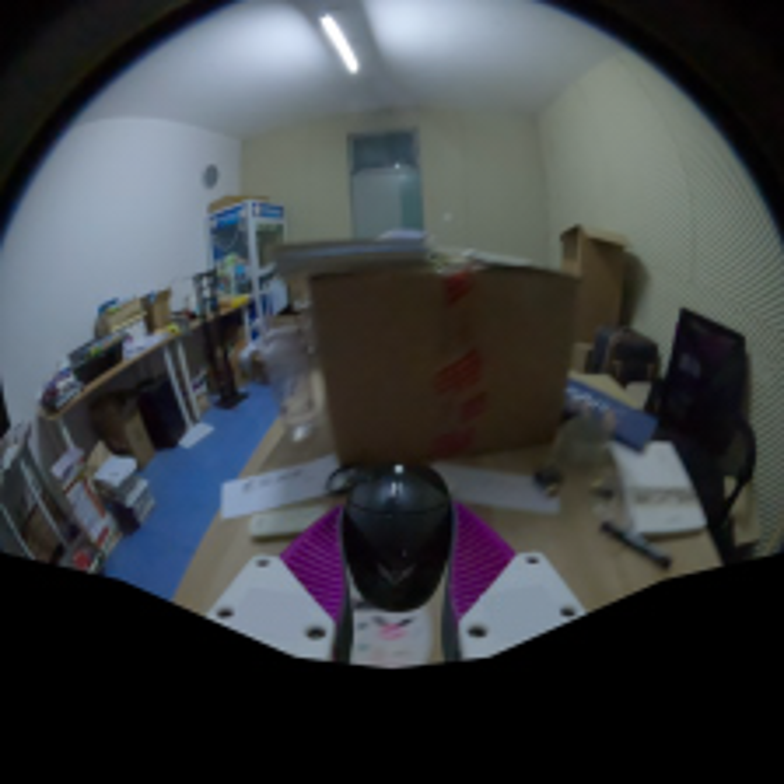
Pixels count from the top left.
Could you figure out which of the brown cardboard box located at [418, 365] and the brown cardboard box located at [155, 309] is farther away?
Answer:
Looks like the brown cardboard box located at [155, 309].
